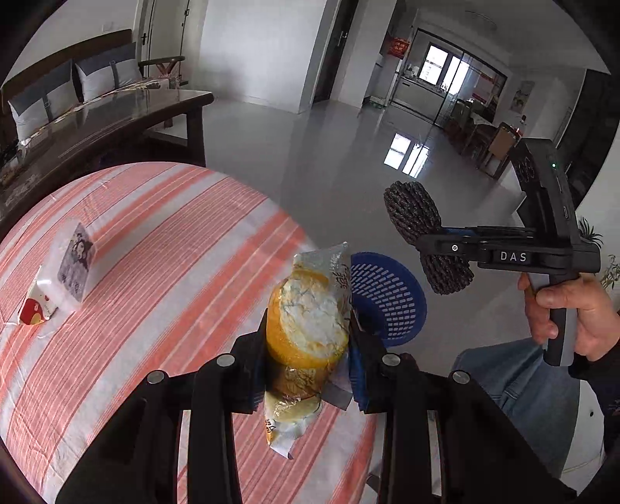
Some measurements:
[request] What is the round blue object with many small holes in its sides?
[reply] It is a blue plastic basket.
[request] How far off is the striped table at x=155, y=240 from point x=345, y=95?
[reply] 361.5cm.
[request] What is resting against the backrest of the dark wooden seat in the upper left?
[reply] Grey and white cushions are resting against the backrest of the seat.
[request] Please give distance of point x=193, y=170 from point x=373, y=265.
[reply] 49.9cm.
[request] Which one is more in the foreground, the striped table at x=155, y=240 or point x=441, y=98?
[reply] The striped table at x=155, y=240.
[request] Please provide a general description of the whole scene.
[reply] The photo shows an indoor living space with a shiny grey floor, a rounded surface covered in red and white striped cloth, and dark wooden furniture with cushions. Black gripper jaws in the foreground hold a yellow and white plastic package, with a blue basket behind it. At the right, a hand holds a black device marked "DAS", and a kitchen area with bright windows is visible in the background.
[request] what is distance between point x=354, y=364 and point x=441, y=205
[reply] 179.9cm.
